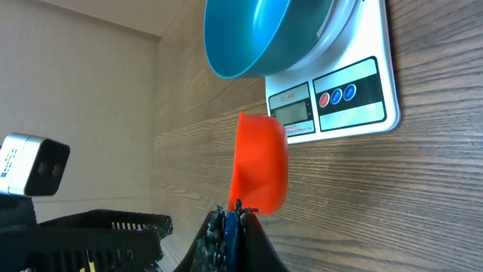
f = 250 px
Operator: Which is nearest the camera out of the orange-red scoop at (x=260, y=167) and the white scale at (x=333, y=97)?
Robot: The orange-red scoop.
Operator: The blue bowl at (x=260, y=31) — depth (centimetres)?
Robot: Around 30.8 centimetres.
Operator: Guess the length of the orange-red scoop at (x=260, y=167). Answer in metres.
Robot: Around 0.052 metres.
